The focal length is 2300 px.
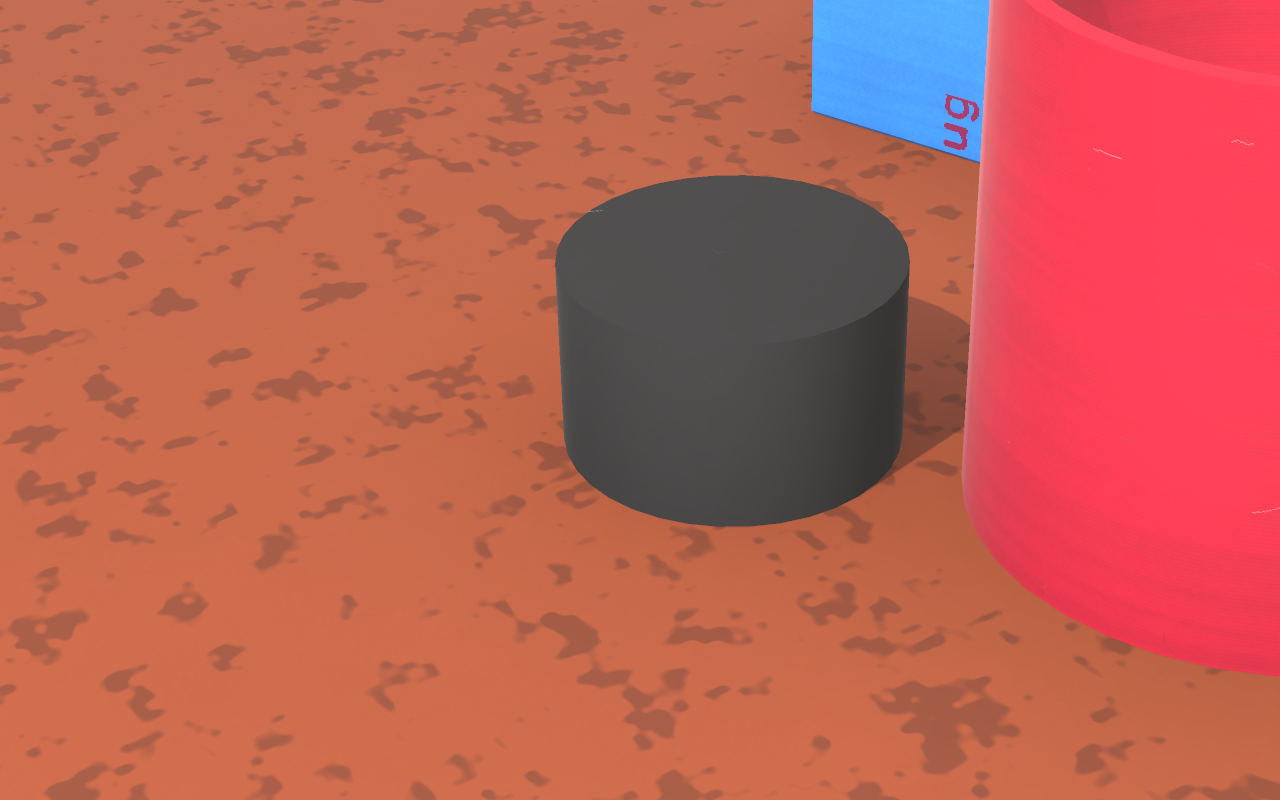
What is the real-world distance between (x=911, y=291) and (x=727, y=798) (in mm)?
126

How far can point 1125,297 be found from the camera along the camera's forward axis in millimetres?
274

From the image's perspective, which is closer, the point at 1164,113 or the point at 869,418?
the point at 1164,113

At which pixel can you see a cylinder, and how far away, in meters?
(732, 348), 0.306 meters

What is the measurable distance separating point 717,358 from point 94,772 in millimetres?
96

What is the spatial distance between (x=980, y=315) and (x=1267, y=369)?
1.86 inches

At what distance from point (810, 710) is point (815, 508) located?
0.04 m

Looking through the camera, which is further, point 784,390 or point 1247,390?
point 784,390

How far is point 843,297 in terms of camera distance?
1.038 feet

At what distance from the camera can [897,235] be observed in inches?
13.03

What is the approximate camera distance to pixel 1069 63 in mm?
267

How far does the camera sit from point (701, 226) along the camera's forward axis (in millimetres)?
335

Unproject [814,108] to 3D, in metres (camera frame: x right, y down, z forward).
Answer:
(0.033, -0.055, 0.434)

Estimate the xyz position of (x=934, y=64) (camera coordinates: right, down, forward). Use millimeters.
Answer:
(53, -60, 411)

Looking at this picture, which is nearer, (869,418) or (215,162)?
(869,418)

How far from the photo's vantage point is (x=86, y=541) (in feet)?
1.06

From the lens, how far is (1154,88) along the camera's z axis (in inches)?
10.19

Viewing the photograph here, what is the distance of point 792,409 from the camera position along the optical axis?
0.31 metres
